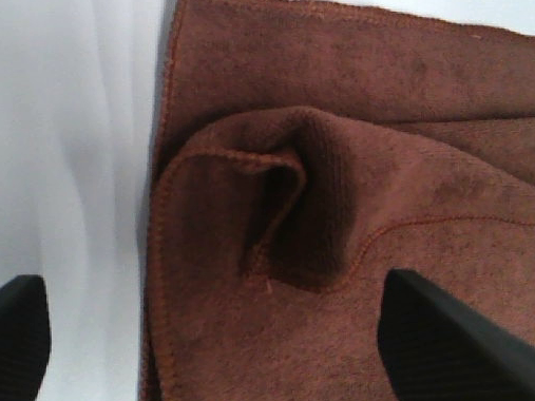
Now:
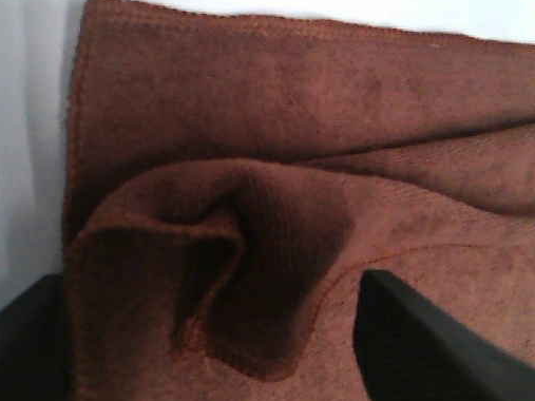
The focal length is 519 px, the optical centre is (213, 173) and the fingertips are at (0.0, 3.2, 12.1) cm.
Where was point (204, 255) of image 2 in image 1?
[269, 191]
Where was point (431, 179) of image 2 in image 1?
[474, 155]
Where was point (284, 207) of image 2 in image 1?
[338, 144]
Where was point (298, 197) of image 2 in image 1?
[350, 139]
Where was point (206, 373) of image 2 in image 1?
[268, 297]
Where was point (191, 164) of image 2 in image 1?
[261, 111]
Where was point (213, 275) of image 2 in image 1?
[277, 208]
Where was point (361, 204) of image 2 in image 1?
[406, 152]
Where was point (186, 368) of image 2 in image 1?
[251, 291]
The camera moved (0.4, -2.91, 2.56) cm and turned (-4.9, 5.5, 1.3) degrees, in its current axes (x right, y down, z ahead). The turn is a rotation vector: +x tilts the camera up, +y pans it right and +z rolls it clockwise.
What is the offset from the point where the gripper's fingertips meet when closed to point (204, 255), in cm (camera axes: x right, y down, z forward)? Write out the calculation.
Match in image 1: (269, 191)
Lens distortion: small
Without the rotation = (269, 191) rotated by (4.9, -5.5, -1.3) degrees = (219, 146)
Parallax in y = 146 - 255 = -109 px
Pixels from centre = 146 - 173 = -27 px
Depth = (focal length * move down - pixels from centre * move ahead) / parallax = (519 * (-2.91) - (-27) * 2.56) / (-109) = (-1510.29 - (-69.12)) / (-109) = -1441.17 / (-109) = 13.2 cm
Right of the camera = (x - centre x) * depth / focal length = (204 - 213) * 13.2 / 519 = -0.2 cm
Down from the camera = (y - centre y) * depth / focal length = (255 - 173) * 13.2 / 519 = 2.1 cm
Offset = (right, down, depth) - fingertips = (-0.2, 2.1, 13.2) - (0.0, 3.2, 12.1) = (-0.2, -1.1, 1.1) cm
Would the fingertips close on that exact spot? maybe
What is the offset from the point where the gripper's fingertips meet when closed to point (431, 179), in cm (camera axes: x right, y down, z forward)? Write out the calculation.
Match in image 1: (474, 155)
Lens distortion: small
Without the rotation = (474, 155) rotated by (4.9, -5.5, -1.3) degrees = (415, 107)
Parallax in y = 107 - 179 = -72 px
Pixels from centre = 107 - 173 = -66 px
Depth = (focal length * move down - pixels from centre * move ahead) / parallax = (519 * (-2.91) - (-66) * 2.56) / (-72) = (-1510.29 - (-168.96)) / (-72) = -1341.33 / (-72) = 18.6 cm
Right of the camera = (x - centre x) * depth / focal length = (431 - 213) * 18.6 / 519 = 7.8 cm
Down from the camera = (y - centre y) * depth / focal length = (179 - 173) * 18.6 / 519 = 0.2 cm
Offset = (right, down, depth) - fingertips = (7.8, 0.2, 18.6) - (0.0, 3.2, 12.1) = (7.8, -3.0, 6.5) cm
Would the fingertips close on that exact spot? no
